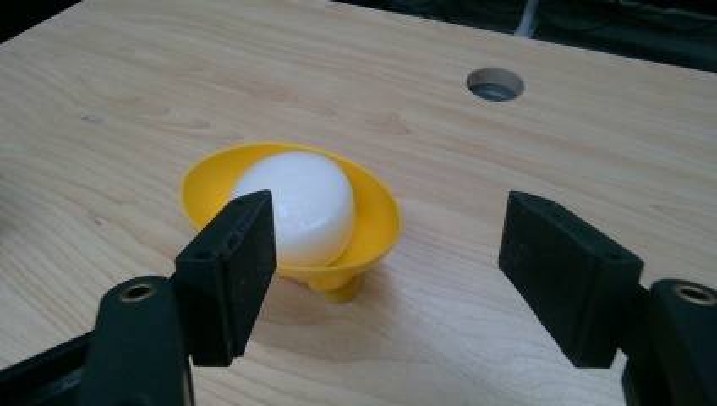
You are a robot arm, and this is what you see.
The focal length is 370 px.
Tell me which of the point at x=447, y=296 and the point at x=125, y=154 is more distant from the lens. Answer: That would be the point at x=125, y=154.
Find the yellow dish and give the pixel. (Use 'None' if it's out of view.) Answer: x=376, y=215
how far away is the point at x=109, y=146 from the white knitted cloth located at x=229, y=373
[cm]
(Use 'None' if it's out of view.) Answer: None
